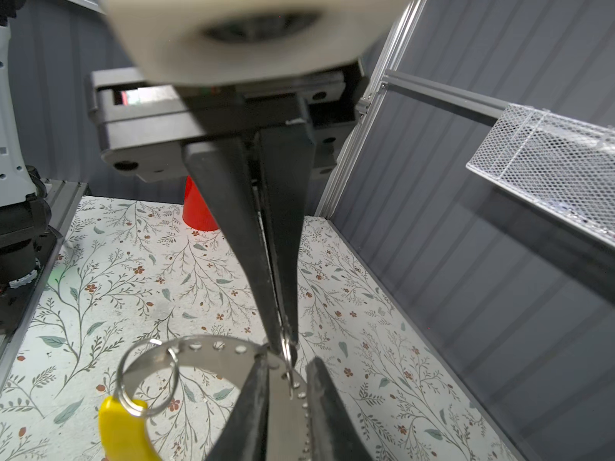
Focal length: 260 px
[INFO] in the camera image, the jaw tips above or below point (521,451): Above.
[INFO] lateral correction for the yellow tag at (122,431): Left.
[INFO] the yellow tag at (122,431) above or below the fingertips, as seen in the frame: Below.
